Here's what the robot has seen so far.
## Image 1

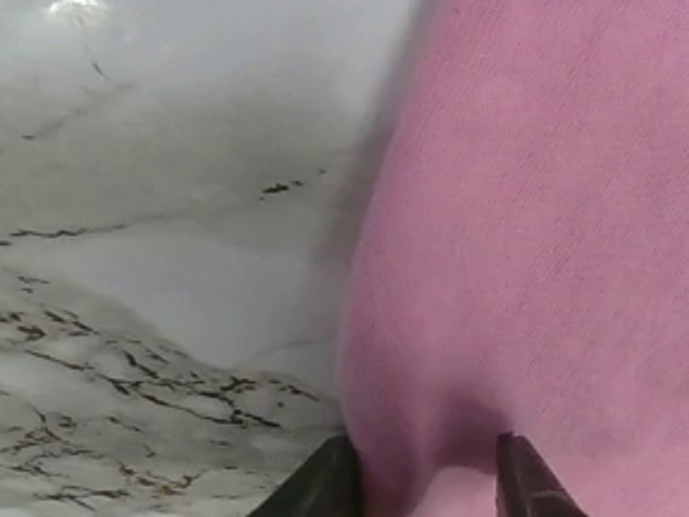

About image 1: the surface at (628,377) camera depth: 141 mm.
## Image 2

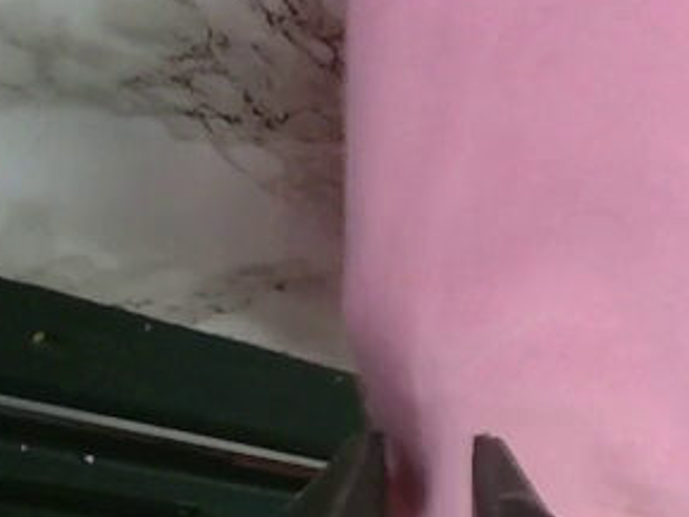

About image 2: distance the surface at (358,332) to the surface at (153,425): 60 mm.
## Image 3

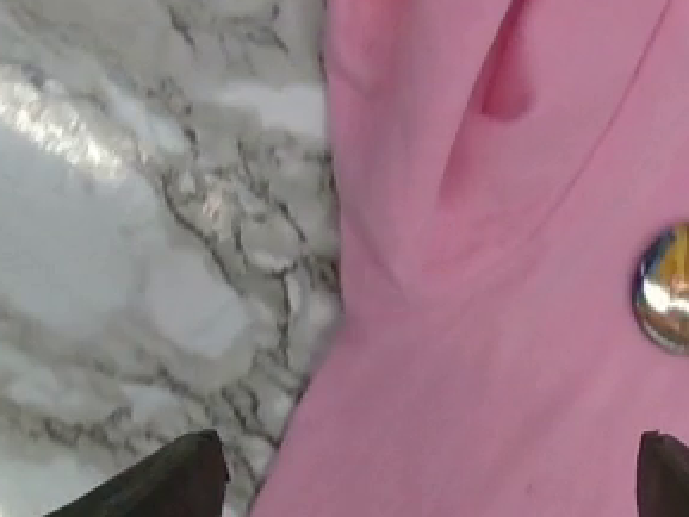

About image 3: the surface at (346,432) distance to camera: 280 mm.
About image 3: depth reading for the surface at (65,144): 263 mm.
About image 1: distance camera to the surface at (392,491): 153 mm.
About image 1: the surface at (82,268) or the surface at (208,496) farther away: The surface at (208,496).
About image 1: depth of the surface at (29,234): 126 mm.
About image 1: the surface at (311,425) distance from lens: 147 mm.
